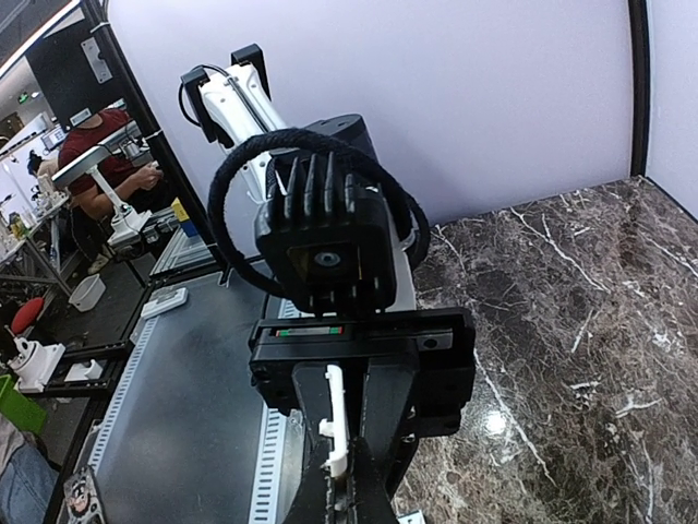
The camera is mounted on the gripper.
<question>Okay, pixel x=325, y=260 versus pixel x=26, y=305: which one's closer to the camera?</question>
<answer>Pixel x=325, y=260.</answer>
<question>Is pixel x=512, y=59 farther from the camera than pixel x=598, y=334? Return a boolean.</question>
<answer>True</answer>
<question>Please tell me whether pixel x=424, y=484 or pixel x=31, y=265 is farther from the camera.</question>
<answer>Pixel x=31, y=265.</answer>
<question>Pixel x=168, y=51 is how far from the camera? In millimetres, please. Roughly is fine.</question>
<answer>Approx. 566 mm.</answer>
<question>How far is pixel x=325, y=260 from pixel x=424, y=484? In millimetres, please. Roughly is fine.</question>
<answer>Approx. 379 mm.</answer>
